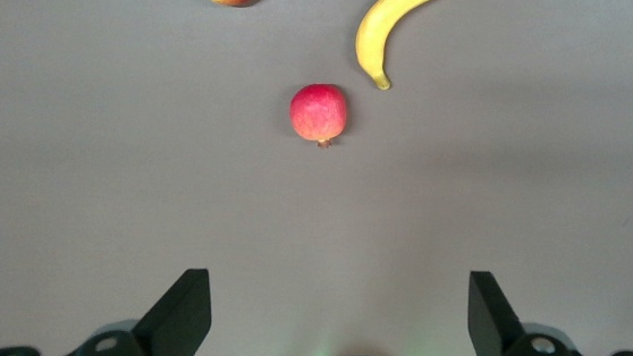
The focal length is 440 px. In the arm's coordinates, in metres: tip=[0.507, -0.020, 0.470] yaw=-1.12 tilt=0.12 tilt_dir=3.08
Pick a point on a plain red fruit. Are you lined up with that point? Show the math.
Plain red fruit: pixel (319, 111)
Spot straight below the gripper: (378, 107)
Error right in the picture: about -0.075 m
Error up in the picture: about 0.004 m
Picture right, in the arm's axes = (cos(yaw), sin(yaw)) = (cos(-1.12), sin(-1.12)) = (0.436, -0.900)
Picture up, in the arm's axes = (-sin(yaw), cos(yaw)) = (0.900, 0.436)
Move = error right * picture right + error up * picture up = -0.075 * (0.436, -0.900) + 0.004 * (0.900, 0.436) = (-0.029, 0.069) m
Target = tip + move = (0.507, -0.020) + (-0.029, 0.069) = (0.478, 0.049) m
Distance to move = sqrt((-0.029)^2 + 0.069^2) = 0.075 m
Lined up (within 0.02 m)? 0.075 >= 0.02, so no
